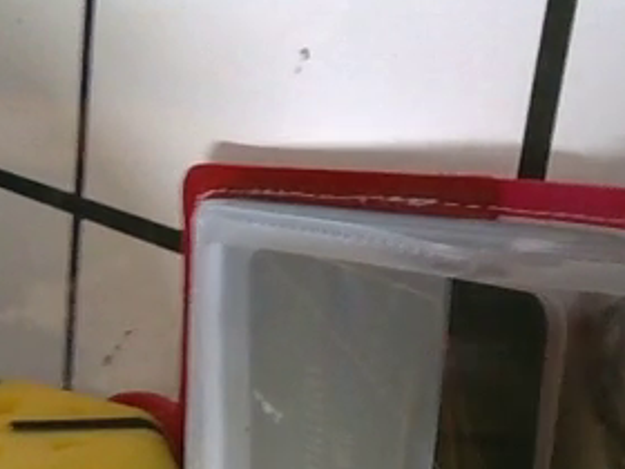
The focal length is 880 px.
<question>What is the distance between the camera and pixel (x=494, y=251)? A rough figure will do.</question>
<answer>9 centimetres</answer>
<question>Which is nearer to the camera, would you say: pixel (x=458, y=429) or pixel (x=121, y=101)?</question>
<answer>pixel (x=458, y=429)</answer>
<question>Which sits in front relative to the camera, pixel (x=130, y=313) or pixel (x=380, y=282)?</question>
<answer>pixel (x=380, y=282)</answer>
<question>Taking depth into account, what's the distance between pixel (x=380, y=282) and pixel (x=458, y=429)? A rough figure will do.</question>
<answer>2 centimetres</answer>
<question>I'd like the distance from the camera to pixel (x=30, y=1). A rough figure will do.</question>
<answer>19 centimetres</answer>
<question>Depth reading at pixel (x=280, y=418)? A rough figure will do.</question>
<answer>11 centimetres</answer>
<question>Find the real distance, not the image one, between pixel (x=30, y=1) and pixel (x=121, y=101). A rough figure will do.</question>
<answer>4 centimetres</answer>
